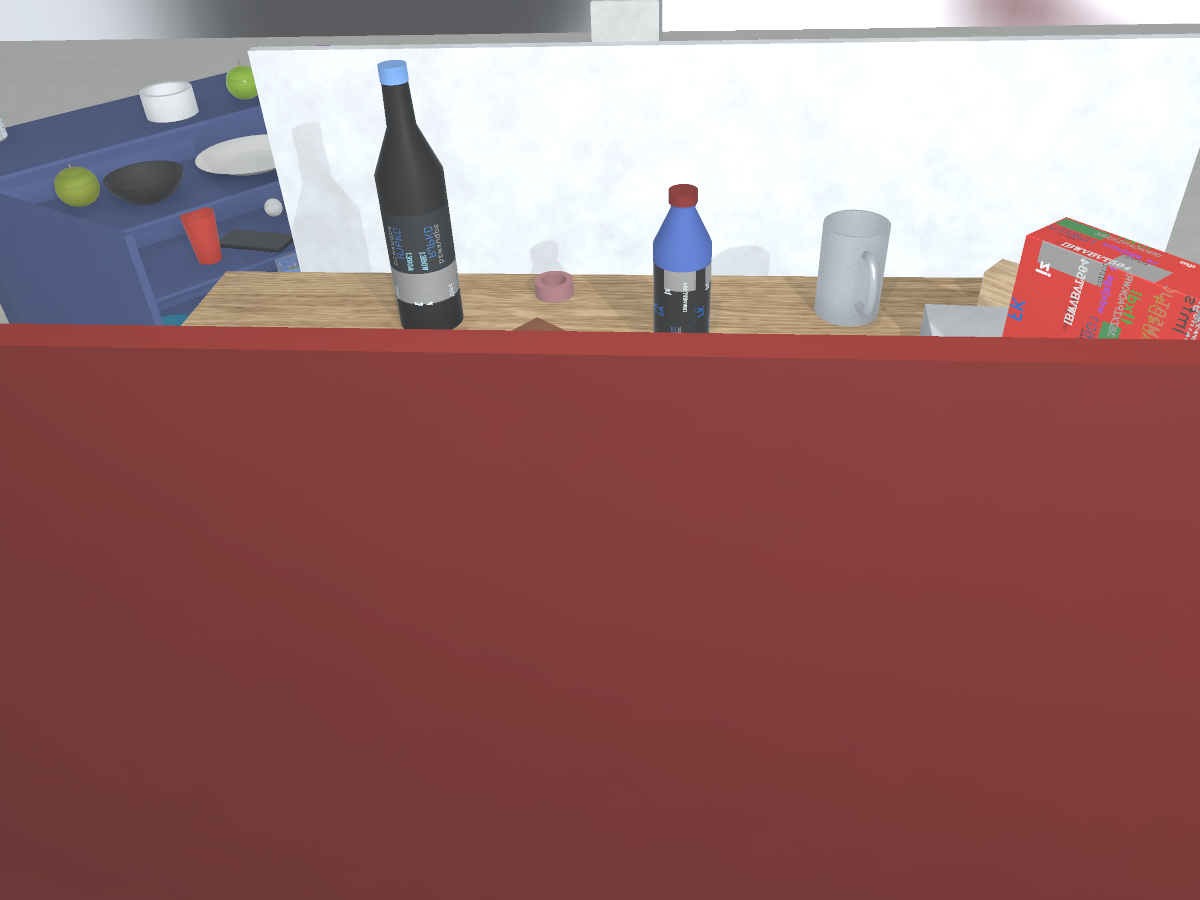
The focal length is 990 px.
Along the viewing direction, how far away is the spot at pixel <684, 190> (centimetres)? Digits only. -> 101.1
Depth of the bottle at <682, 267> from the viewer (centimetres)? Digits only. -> 103.2
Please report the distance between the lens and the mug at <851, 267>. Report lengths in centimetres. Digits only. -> 111.4
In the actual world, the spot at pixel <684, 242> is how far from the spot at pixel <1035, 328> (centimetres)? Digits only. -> 34.6
